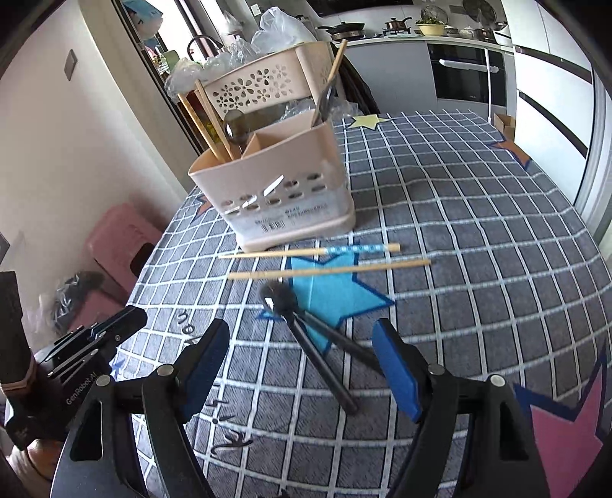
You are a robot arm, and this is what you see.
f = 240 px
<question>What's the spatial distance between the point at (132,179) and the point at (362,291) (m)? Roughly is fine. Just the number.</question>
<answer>1.04</answer>
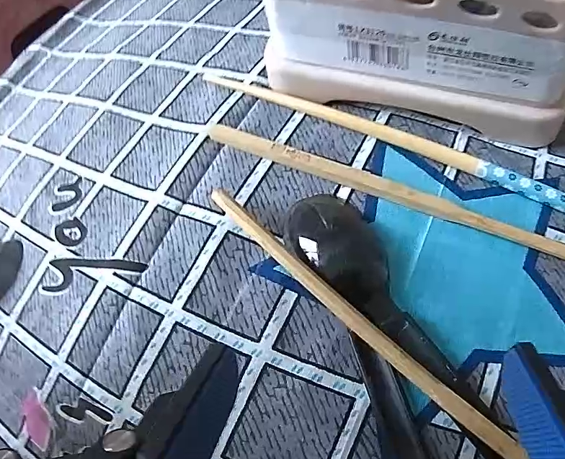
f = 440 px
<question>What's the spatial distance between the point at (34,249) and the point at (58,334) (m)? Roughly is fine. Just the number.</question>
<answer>0.05</answer>
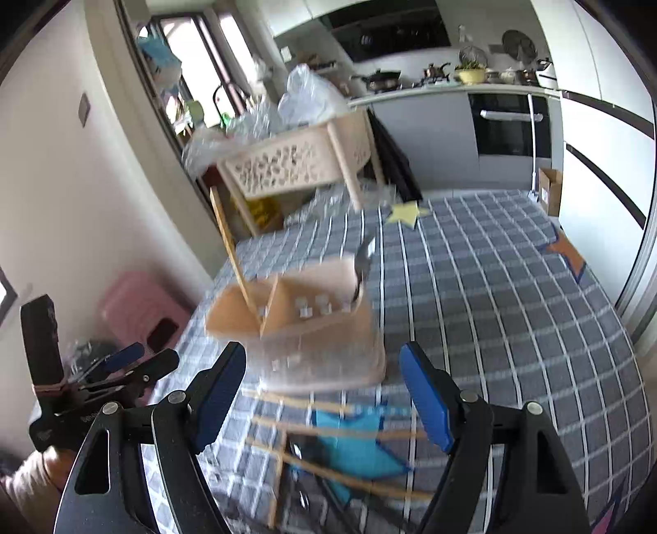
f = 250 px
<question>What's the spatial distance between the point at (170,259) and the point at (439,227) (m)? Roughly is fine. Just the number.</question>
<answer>0.88</answer>
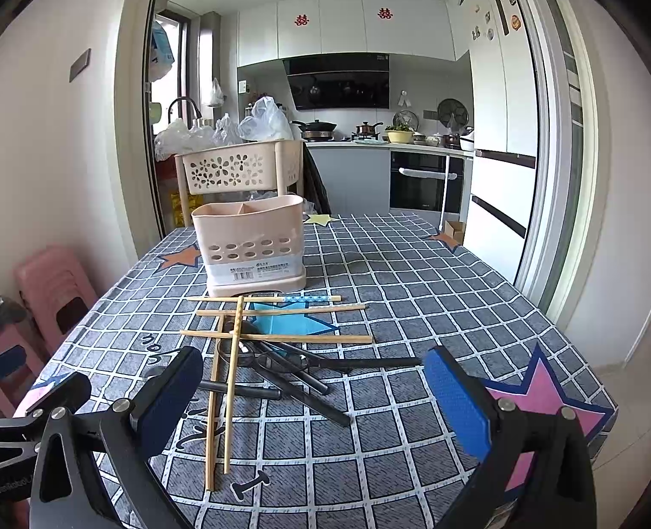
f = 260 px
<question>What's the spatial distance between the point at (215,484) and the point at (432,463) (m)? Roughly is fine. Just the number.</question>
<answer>0.17</answer>
